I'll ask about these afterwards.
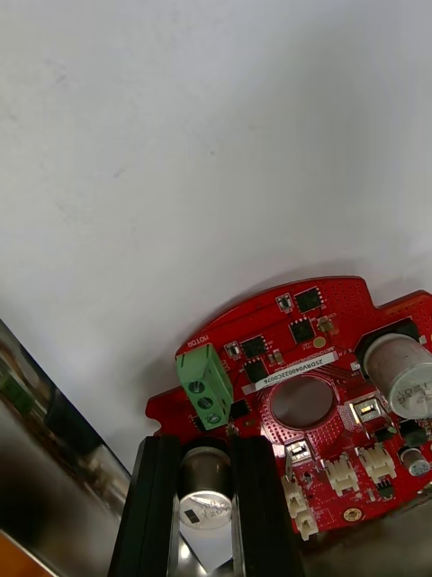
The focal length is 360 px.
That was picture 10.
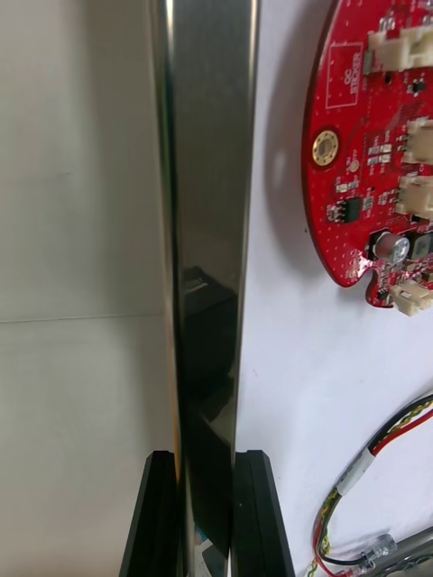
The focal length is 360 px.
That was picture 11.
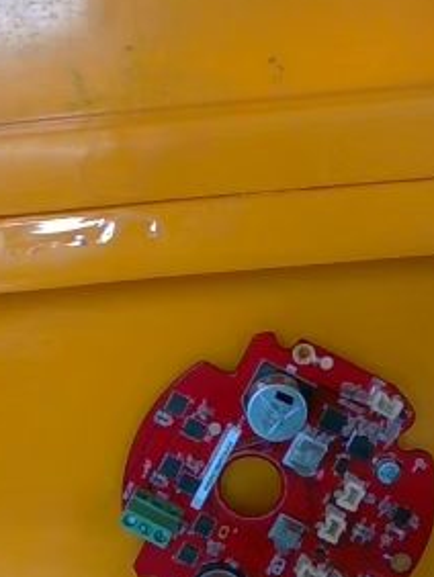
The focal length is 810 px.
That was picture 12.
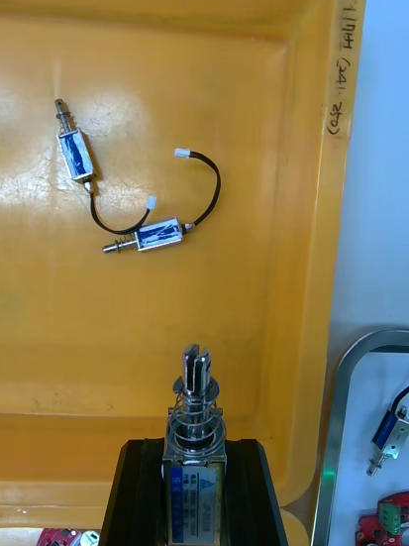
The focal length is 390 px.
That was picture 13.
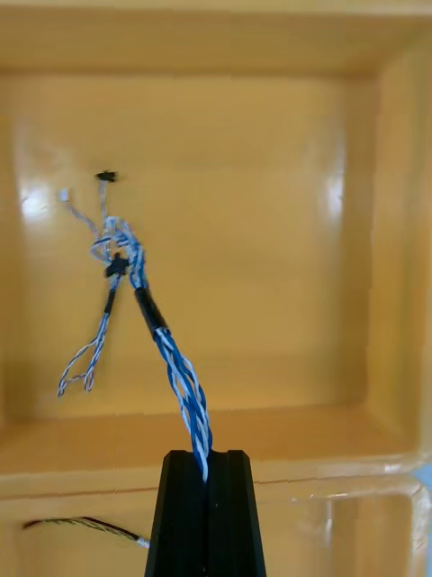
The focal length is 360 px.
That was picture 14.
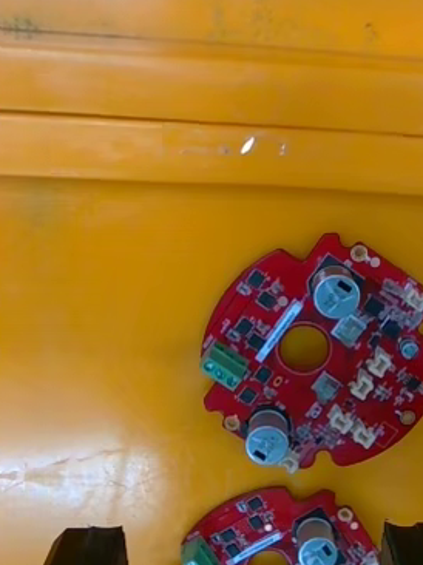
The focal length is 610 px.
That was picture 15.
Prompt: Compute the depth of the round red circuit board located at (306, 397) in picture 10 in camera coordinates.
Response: Roughly 10.8 cm.

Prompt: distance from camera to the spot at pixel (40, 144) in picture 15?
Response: Depth: 14.9 cm.

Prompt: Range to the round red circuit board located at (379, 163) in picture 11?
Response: I'd say 10.0 cm.

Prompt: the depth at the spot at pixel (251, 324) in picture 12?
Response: Approximately 23.5 cm.

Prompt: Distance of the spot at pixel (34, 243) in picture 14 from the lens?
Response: It's about 27.0 cm away.

